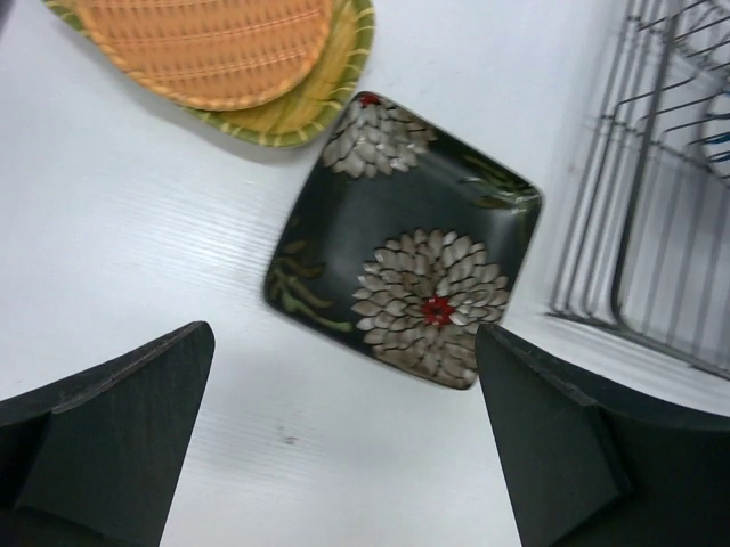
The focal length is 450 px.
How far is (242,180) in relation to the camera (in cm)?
35.3

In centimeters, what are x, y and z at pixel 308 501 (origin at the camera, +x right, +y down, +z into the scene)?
(-4.1, 17.5, 34.9)

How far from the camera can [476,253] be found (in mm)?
386

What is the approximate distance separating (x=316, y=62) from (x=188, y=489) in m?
0.33

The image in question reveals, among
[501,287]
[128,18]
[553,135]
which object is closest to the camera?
[128,18]

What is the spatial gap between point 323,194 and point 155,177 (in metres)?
0.13

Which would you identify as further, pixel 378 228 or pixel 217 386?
pixel 378 228

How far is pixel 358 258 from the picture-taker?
14.25 inches

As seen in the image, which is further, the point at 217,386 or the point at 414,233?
the point at 414,233

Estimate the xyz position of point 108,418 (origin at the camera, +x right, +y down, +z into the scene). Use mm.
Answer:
(-51, 28, 89)

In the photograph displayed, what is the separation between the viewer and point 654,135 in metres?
0.45

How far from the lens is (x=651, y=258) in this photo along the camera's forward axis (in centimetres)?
43.7

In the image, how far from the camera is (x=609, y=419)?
0.07m

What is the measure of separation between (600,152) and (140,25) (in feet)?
1.35

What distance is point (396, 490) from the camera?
0.37 meters

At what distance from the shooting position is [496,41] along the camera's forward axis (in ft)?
1.36

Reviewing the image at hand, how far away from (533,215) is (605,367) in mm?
167
